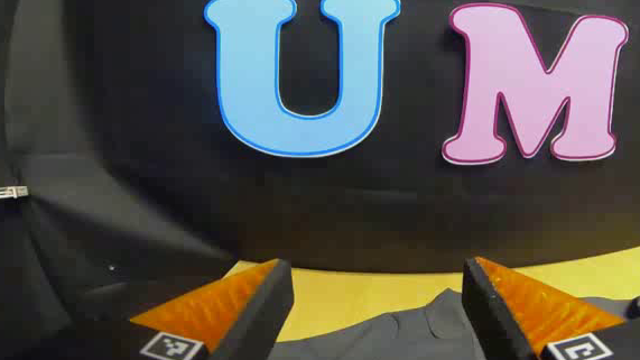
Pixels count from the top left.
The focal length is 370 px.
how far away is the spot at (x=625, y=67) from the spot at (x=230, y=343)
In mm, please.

Roughly 730 mm in a straight line.

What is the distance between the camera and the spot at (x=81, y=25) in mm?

The spot at (x=81, y=25) sits about 586 mm away.

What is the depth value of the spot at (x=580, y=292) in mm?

Approximately 572 mm.

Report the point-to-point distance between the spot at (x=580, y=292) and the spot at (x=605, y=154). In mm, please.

roughly 332 mm

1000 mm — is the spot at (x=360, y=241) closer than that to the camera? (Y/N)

Y

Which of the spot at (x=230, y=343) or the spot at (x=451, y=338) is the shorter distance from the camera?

The spot at (x=230, y=343).

